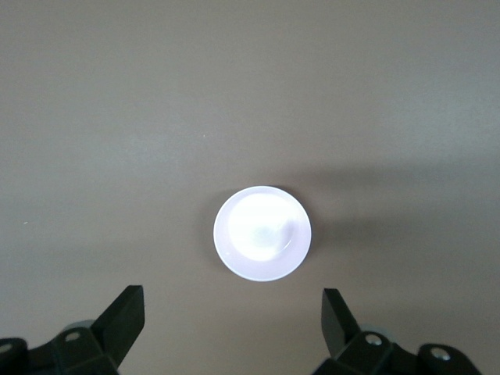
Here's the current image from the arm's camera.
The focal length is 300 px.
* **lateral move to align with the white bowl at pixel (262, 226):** Right by 2.4 centimeters.
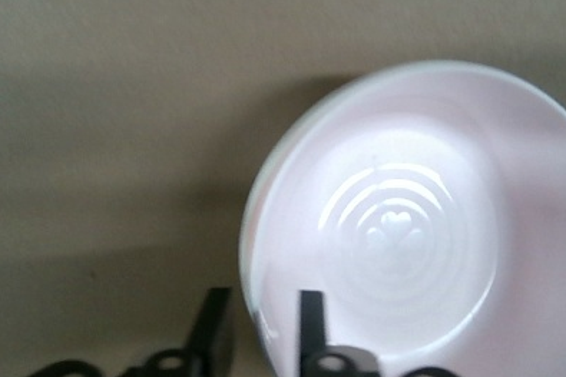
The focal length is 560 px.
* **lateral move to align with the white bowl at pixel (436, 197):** Right by 5.9 centimeters.
